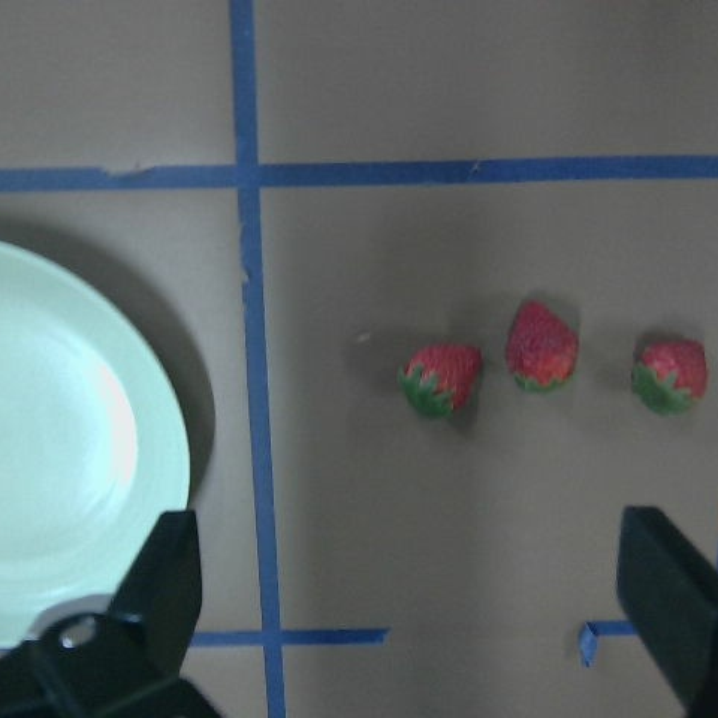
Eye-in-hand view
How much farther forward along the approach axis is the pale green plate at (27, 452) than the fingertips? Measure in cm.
16.5
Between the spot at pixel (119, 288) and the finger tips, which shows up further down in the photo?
the finger tips
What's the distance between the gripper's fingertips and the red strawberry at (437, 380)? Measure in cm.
14.7
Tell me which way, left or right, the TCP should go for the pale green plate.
left
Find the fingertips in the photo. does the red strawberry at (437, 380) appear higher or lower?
higher
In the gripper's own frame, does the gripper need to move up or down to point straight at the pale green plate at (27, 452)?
down
